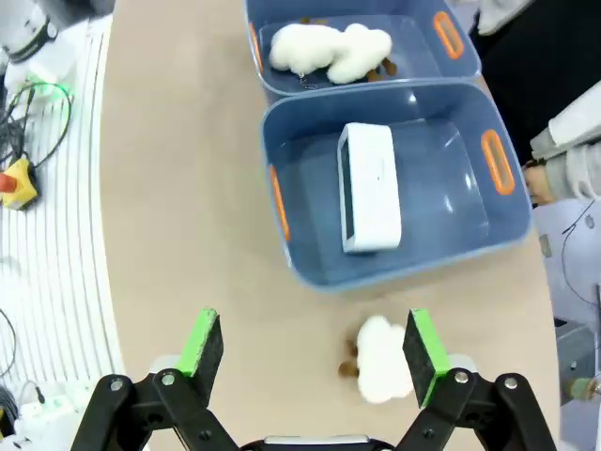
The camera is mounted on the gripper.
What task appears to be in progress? Sorting objects into bins
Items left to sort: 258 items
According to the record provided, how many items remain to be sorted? There are 258 items left to sort.
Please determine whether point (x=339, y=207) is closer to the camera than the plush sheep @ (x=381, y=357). No
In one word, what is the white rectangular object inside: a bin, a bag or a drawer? Bin
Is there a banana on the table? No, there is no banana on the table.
